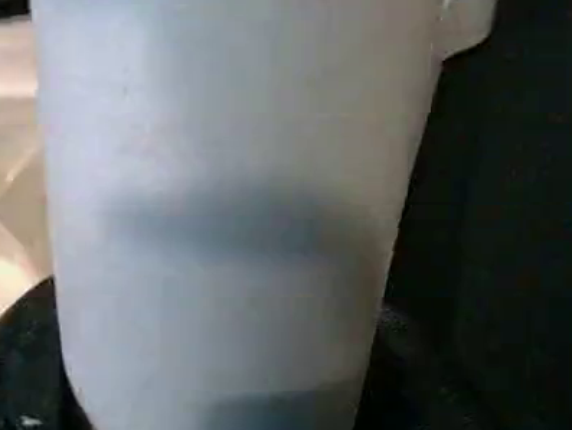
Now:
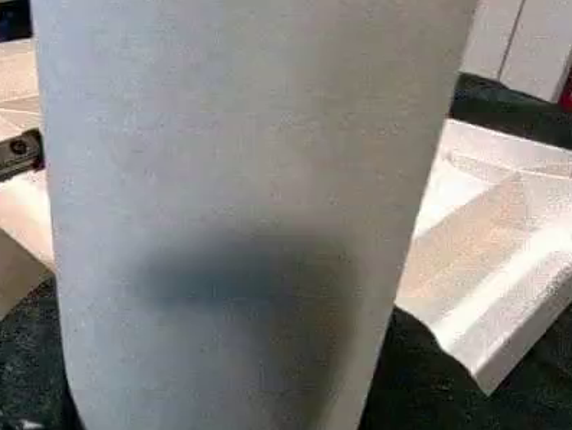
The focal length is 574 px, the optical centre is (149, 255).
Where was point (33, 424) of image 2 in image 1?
on the gripper
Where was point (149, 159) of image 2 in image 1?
moved
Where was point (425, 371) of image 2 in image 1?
on the gripper
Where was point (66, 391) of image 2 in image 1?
on the gripper
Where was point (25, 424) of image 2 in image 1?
on the gripper
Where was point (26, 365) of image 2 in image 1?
on the gripper
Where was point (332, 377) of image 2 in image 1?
on the gripper
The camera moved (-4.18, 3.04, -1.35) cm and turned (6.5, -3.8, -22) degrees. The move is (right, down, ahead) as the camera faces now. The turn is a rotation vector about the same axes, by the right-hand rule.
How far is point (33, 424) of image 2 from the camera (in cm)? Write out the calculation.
In image 1: it moves with the camera, so can't triangulate
Estimated depth: about 6.4 cm
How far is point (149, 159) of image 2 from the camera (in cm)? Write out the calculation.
In image 1: it moved, so can't triangulate
Estimated depth: about 4.9 cm
